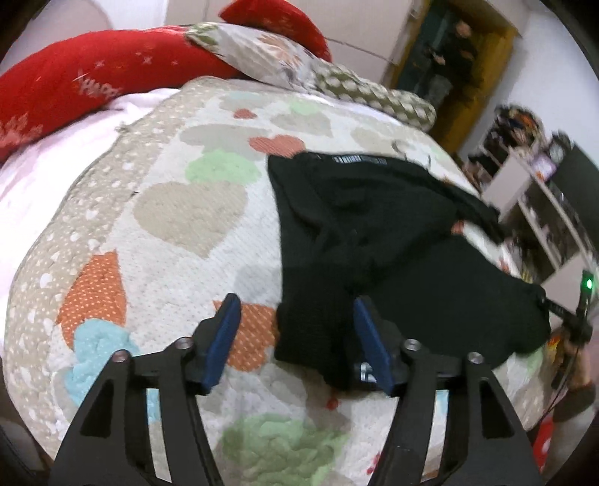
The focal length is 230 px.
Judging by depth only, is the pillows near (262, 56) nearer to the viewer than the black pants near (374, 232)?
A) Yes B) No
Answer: B) No
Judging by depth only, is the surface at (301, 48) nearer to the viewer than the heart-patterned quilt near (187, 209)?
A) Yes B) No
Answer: B) No
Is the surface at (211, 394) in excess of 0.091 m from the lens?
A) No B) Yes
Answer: B) Yes
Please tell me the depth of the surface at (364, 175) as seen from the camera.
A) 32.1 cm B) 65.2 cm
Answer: A) 32.1 cm
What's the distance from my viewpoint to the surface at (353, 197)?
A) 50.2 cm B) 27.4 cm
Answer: B) 27.4 cm
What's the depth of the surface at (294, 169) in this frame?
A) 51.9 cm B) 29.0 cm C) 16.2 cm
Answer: B) 29.0 cm
